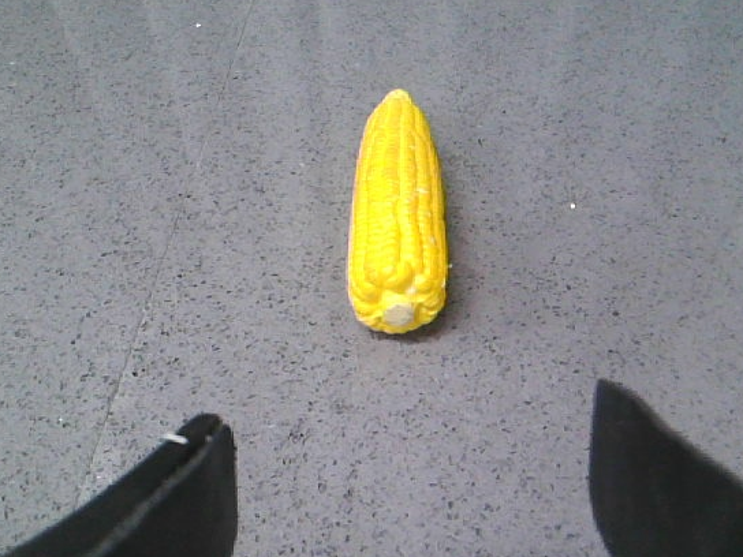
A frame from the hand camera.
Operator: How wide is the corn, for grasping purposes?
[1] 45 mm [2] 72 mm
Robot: 1
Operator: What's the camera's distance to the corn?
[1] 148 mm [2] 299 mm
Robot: 2
